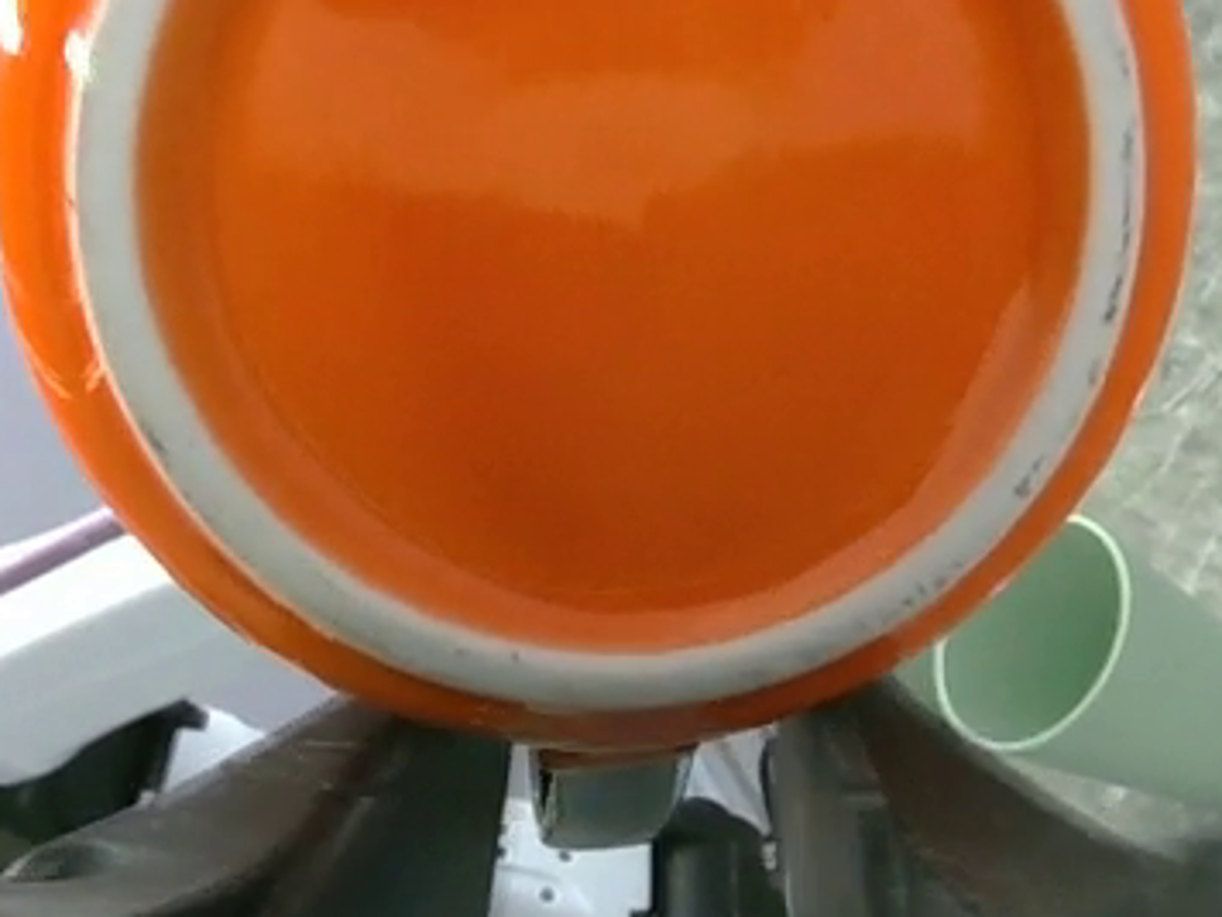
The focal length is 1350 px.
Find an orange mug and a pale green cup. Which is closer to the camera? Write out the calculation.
Orange mug: at (598, 163), depth ~ 9.7 cm
Pale green cup: at (1179, 726), depth ~ 45.1 cm
Comparison: 9.7 < 45.1
Closer: orange mug
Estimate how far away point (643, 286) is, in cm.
10.0
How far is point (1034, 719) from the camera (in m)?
0.496
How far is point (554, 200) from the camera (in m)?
0.098
